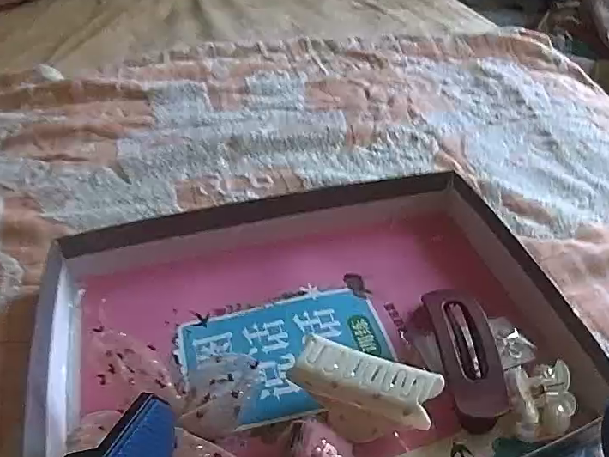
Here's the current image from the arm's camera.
Q1. With 12 o'clock as straight ahead, which is closer to the direction of the maroon clip for a viewer in front of the camera looking back at it: 9 o'clock or 3 o'clock?
A1. 9 o'clock

Q2. Which direction of camera yaw, left or right, would take the maroon clip farther from the middle of the image?
A2. left

